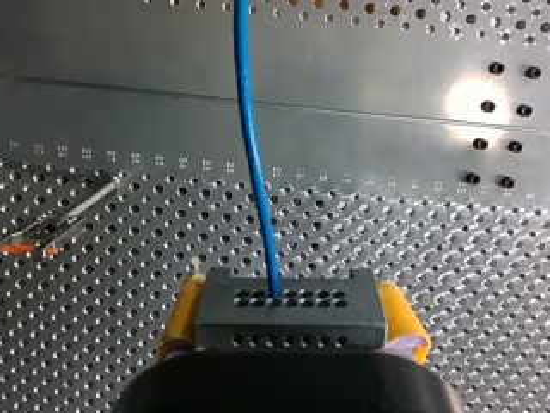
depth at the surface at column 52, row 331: 19.1 inches
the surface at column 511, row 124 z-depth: 16.9 inches
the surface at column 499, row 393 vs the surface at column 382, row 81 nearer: the surface at column 382, row 81
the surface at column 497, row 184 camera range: 17.4 inches
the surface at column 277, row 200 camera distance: 17.8 inches
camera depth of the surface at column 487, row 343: 19.1 inches
